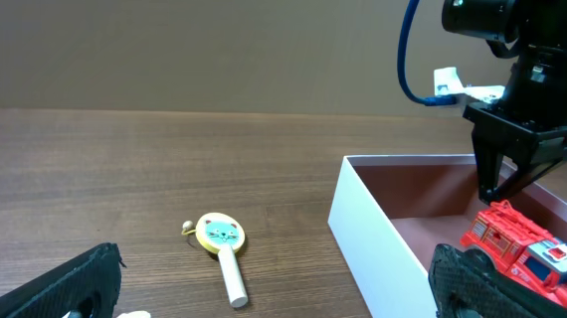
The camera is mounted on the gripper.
Q1. If the camera image were accidentally flipped horizontally twice, which side of the gripper would the red plastic toy truck near (x=505, y=240) be on, left or right?
1: right
2: left
A1. 1: right

Q2. If someone pokes the left side of the cat-faced rattle near (x=218, y=231) from the camera's perspective, does it slide farther or closer with respect to the red plastic toy truck near (x=505, y=240)?
1: farther
2: closer
A2. 2: closer

